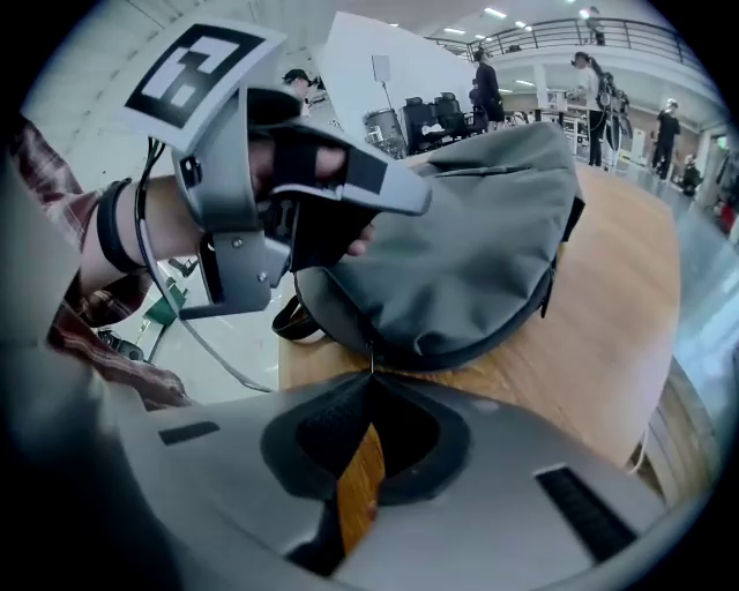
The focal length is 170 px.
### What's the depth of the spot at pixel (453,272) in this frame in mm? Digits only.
139

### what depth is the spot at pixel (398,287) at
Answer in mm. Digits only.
141

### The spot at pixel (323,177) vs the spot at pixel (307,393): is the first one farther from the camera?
Yes

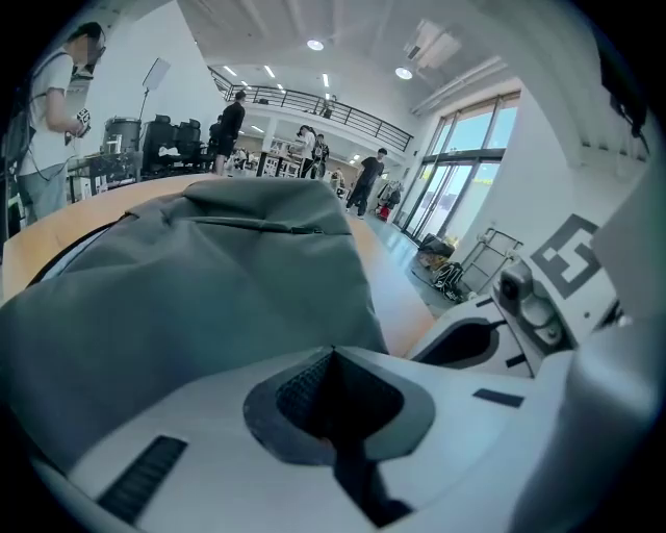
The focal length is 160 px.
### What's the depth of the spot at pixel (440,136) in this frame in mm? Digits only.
3324

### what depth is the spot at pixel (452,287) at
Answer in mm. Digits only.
1714

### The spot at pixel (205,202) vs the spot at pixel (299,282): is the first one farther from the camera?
Yes

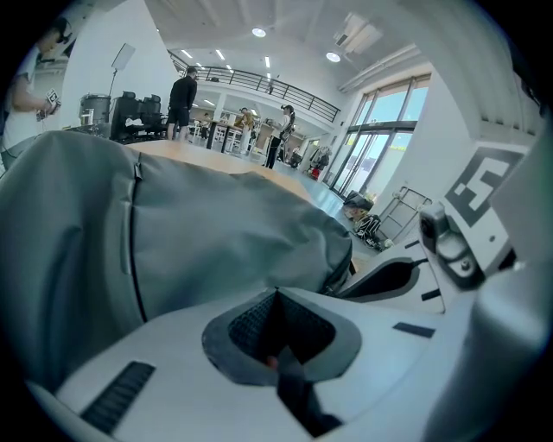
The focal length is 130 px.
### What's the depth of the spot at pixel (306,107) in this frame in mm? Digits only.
4136

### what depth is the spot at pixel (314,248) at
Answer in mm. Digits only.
152

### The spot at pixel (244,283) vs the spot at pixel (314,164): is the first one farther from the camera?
No

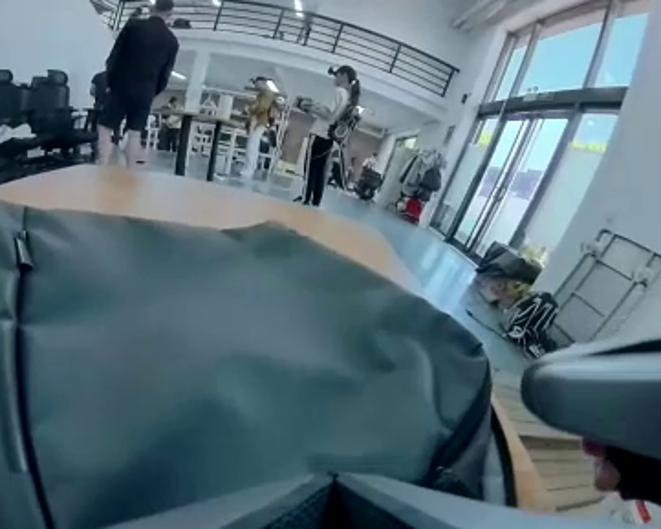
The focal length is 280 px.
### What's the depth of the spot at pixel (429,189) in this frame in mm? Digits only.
4896

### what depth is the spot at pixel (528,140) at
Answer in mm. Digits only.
3404

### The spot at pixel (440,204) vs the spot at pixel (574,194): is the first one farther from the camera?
Yes

